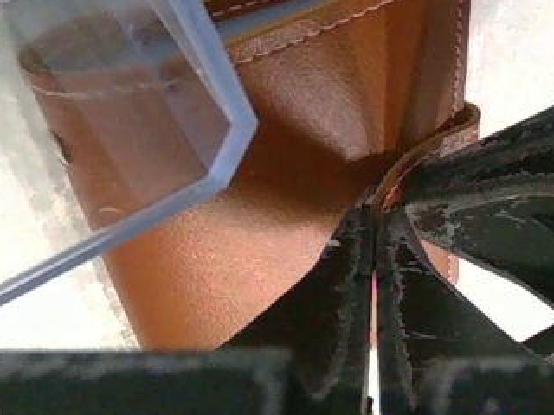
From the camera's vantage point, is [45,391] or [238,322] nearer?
[45,391]

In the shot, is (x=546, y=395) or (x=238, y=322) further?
(x=238, y=322)

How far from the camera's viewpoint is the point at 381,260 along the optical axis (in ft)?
0.376

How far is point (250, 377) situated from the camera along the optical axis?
0.035m

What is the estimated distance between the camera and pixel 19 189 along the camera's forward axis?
13.8 cm

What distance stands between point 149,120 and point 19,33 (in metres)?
0.024

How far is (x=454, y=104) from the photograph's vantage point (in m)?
0.154

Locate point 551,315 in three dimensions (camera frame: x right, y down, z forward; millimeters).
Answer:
(99, 39, 262)

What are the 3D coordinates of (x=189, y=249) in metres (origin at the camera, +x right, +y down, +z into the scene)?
(-0.016, 0.008, 0.147)

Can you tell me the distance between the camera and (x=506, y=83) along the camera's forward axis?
171 mm

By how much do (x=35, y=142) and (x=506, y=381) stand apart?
0.113 metres

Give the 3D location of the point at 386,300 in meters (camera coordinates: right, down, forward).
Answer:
(0.015, 0.012, 0.098)

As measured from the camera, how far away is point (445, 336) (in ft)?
0.277

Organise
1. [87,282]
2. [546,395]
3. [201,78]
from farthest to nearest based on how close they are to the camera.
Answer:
[87,282] > [201,78] > [546,395]

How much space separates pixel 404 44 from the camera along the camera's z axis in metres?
0.136

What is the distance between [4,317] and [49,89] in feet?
0.182

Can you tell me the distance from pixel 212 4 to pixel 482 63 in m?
0.069

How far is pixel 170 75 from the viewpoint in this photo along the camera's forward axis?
119mm

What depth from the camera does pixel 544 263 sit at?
13.9cm

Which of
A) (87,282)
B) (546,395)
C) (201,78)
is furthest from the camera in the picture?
(87,282)

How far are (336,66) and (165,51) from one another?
0.099 feet
